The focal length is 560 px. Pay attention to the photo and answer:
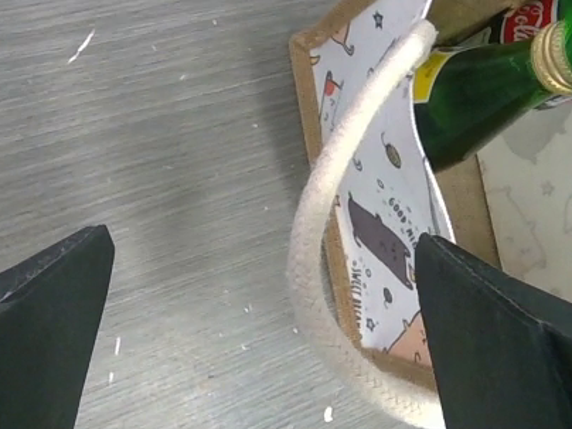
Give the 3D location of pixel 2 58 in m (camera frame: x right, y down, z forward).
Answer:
(-0.160, -0.087, 0.301)

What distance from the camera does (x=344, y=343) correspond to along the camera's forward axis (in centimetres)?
15.4

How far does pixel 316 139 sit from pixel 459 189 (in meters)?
0.114

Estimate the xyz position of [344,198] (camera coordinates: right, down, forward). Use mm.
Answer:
(35, -10, 333)

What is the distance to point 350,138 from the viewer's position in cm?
16.7

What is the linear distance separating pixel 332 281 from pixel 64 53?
213mm

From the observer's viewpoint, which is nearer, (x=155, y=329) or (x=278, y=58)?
(x=155, y=329)

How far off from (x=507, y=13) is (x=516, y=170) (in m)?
0.133

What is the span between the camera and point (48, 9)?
310 mm

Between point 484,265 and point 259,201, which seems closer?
point 484,265

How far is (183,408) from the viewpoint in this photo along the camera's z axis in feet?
1.073

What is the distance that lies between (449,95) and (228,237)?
15.8cm

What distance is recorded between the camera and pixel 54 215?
0.307 m

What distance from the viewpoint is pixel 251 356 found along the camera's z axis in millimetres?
342

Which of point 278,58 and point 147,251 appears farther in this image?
point 278,58

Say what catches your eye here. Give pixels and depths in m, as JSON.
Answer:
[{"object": "bag", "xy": [384, 225], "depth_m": 0.294}]

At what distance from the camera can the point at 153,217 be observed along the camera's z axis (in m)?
0.326

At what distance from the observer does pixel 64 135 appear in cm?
31.1
